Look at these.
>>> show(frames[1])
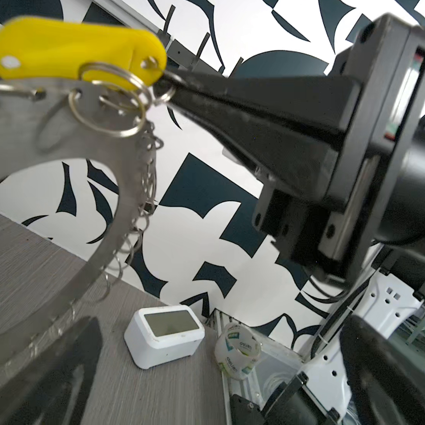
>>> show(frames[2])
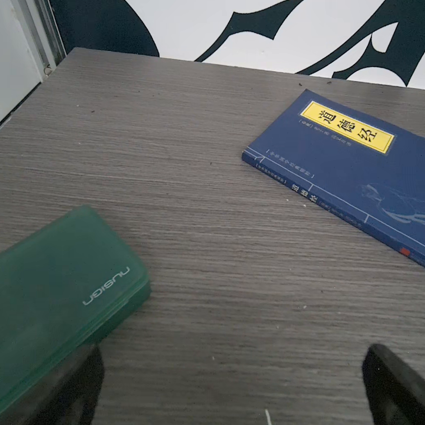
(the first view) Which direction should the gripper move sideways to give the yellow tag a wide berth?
right
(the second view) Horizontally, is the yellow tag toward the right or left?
right
